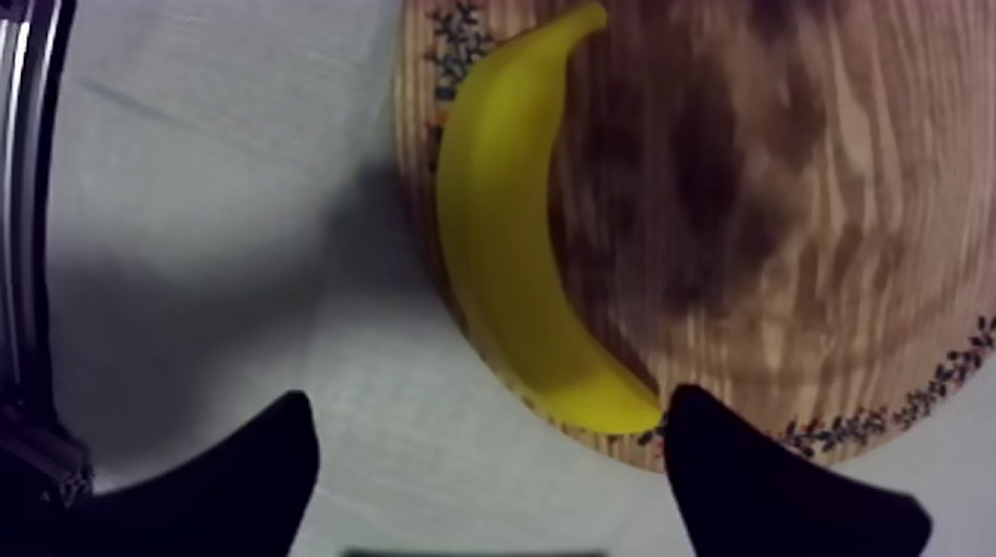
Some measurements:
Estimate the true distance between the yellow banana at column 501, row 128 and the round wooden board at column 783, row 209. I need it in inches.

4.4

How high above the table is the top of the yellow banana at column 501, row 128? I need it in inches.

1.6

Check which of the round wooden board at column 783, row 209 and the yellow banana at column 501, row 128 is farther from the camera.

round wooden board

